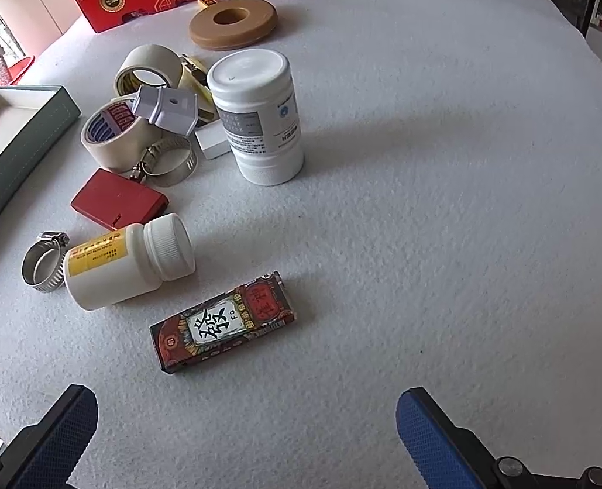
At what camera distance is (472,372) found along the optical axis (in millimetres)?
145

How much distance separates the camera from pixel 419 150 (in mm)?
209

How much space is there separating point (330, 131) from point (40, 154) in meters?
0.242

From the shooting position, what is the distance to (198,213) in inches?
7.85

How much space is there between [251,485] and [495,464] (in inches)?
4.11

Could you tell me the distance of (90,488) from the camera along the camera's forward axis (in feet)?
0.408

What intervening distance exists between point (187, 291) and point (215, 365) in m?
0.042

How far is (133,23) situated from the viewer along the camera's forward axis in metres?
0.372

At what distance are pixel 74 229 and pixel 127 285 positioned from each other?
0.091m

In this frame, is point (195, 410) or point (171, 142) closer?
point (195, 410)

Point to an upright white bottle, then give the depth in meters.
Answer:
[259, 116], 0.158 meters

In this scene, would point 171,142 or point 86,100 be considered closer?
point 171,142

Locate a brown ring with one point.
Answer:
(234,23)

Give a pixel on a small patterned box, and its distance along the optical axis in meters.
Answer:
(224, 322), 0.155 meters

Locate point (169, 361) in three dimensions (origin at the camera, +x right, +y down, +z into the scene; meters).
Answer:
(-0.058, 0.052, 0.147)

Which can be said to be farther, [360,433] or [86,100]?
[86,100]

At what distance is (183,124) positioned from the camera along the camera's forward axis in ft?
0.697

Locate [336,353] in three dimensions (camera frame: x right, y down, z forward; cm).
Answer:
(1.7, 4.8, 15.5)

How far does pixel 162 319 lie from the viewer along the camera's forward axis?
0.169 metres

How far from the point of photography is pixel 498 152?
20.6 cm
